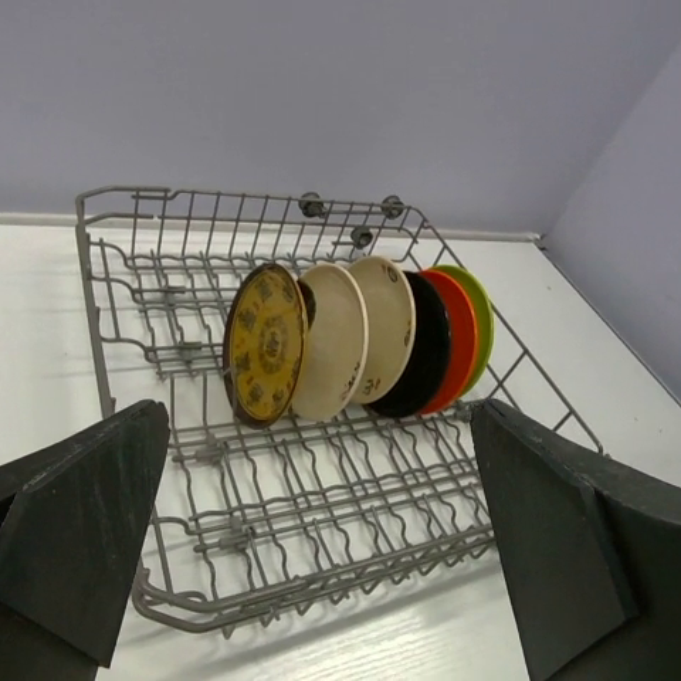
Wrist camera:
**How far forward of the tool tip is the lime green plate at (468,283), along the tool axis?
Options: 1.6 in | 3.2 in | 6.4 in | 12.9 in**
12.9 in

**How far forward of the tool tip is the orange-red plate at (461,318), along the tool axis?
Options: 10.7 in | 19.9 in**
10.7 in

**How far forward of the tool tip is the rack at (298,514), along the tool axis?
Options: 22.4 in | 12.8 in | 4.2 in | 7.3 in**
4.2 in

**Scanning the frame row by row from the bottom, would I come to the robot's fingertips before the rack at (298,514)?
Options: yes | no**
no

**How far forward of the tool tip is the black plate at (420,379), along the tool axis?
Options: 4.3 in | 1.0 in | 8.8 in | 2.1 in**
8.8 in

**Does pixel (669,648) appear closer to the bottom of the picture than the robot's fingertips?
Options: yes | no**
yes

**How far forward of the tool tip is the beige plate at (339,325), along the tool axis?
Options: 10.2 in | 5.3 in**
10.2 in

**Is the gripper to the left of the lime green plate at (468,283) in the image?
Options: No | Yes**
Yes

